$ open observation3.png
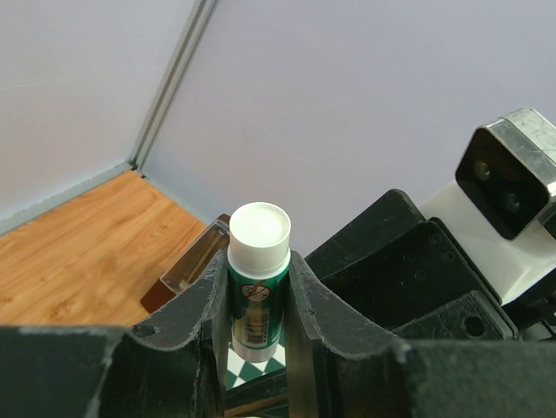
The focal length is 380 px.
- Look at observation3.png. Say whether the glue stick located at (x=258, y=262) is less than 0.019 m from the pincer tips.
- No
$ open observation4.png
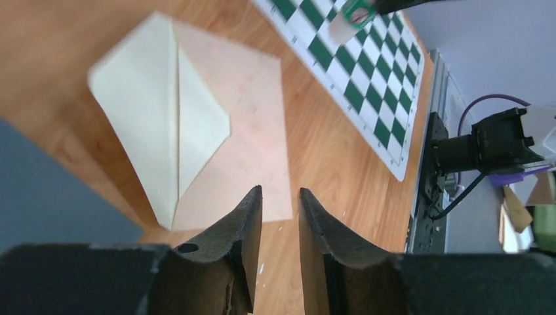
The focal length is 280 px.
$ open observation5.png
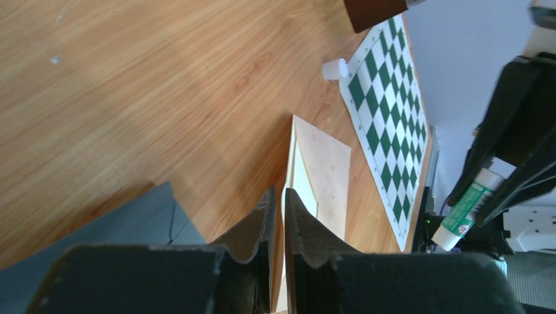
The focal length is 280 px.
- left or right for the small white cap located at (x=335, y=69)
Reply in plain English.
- To line up with the small white cap located at (x=335, y=69), the gripper must shift right.
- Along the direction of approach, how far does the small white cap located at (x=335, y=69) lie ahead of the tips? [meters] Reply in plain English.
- In the gripper's forward direction, the gap from the tips to the small white cap located at (x=335, y=69) measures 0.167 m.
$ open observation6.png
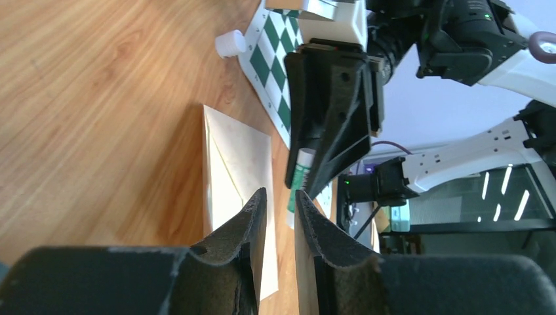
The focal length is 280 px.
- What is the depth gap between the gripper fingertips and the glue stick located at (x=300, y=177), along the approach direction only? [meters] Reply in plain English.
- Along the tool axis, the glue stick located at (x=300, y=177) sits beyond the tool tip by 0.069 m.
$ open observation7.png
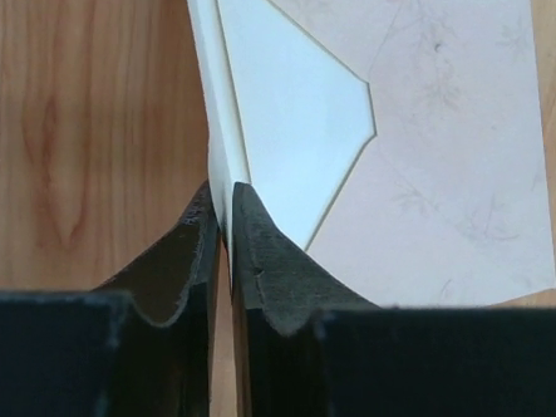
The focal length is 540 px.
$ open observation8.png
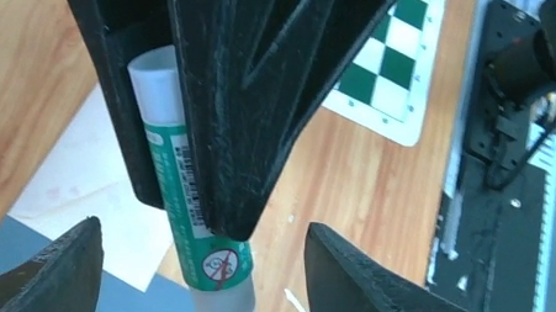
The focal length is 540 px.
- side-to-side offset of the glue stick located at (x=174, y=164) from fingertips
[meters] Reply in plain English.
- Laterally, the glue stick located at (x=174, y=164) lies away from the gripper tips by 0.006 m to the left.
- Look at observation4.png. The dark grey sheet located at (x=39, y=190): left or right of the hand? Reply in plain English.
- For alignment with the dark grey sheet located at (x=39, y=190), the direction of travel is left.
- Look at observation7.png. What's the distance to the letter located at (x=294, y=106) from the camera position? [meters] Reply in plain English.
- The depth of the letter located at (x=294, y=106) is 0.177 m.
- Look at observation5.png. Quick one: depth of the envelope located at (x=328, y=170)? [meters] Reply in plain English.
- In camera coordinates, the envelope located at (x=328, y=170) has a depth of 0.293 m.
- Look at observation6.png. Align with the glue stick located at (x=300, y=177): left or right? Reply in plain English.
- Relative to the gripper, the glue stick located at (x=300, y=177) is on the right.
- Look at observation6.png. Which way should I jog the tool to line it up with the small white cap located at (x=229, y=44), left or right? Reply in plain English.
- The side of the gripper that the small white cap located at (x=229, y=44) is on is the left.
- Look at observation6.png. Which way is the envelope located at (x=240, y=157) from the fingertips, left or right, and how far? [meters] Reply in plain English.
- Taken left-right from the claw, the envelope located at (x=240, y=157) is located 0.038 m to the left.
